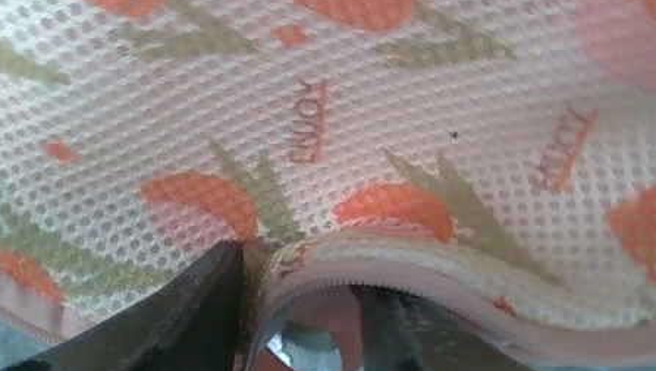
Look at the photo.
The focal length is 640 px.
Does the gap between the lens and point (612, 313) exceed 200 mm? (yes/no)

no

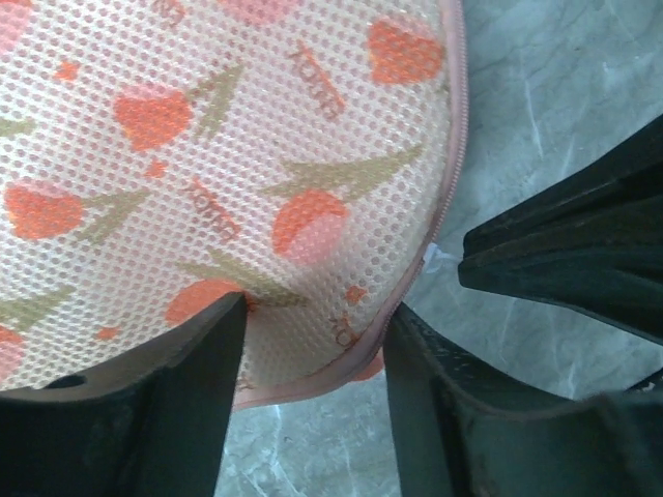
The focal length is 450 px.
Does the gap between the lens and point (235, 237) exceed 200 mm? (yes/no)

no

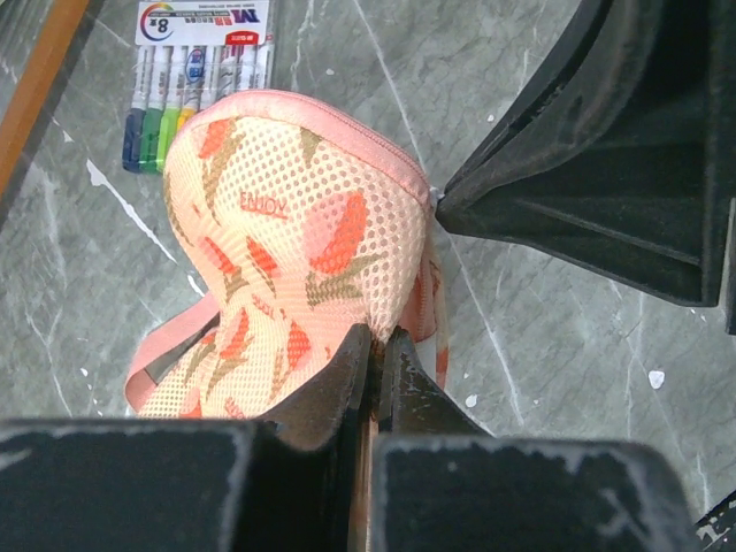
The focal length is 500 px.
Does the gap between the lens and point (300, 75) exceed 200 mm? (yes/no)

yes

